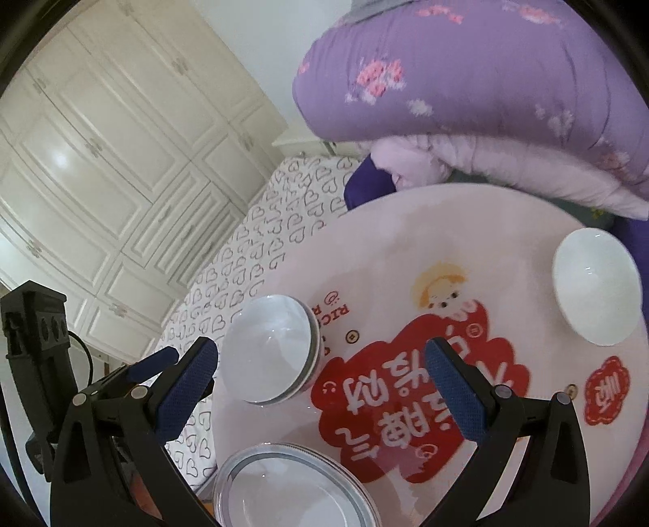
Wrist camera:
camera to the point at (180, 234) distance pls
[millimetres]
roughly 1454 millimetres
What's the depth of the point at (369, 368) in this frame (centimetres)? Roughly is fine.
roughly 24 centimetres
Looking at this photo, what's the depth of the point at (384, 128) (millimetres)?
roughly 477 millimetres
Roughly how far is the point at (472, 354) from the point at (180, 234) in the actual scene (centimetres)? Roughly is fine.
roughly 167 centimetres
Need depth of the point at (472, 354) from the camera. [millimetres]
roughly 193 millimetres
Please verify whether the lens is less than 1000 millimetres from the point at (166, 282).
no
